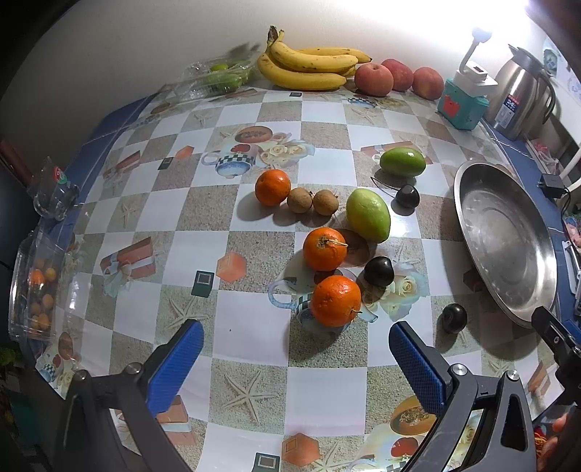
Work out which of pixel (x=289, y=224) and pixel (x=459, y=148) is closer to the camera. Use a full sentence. Measured from the camera, the closer of pixel (x=289, y=224) and pixel (x=459, y=148) is pixel (x=289, y=224).
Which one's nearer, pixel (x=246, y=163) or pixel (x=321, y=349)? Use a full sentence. Comparing pixel (x=246, y=163) and pixel (x=321, y=349), the smaller distance from the camera belongs to pixel (x=321, y=349).
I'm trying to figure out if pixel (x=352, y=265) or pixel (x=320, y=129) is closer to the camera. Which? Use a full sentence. Measured from the camera, the closer of pixel (x=352, y=265) and pixel (x=320, y=129) is pixel (x=352, y=265).
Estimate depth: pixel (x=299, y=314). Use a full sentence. Pixel (x=299, y=314) sits 0.184 meters from the camera.
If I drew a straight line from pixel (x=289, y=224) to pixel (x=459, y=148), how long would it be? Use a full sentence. A string stretched from pixel (x=289, y=224) to pixel (x=459, y=148) would measure 0.317 meters.
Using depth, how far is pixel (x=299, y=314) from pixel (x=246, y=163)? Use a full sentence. Taking depth into account, pixel (x=299, y=314) and pixel (x=246, y=163) are 0.187 meters apart.
